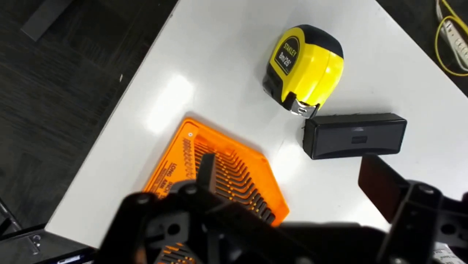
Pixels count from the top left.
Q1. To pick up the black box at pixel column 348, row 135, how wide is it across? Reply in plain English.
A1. Just about 5.2 centimetres.

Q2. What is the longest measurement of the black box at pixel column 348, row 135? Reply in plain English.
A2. Around 12.7 centimetres, longest side.

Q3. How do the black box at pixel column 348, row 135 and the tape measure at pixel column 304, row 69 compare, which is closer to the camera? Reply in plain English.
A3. Pretty sure it's the tape measure.

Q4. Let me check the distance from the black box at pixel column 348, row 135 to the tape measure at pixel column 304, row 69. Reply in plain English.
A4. Close to 13.3 centimetres.

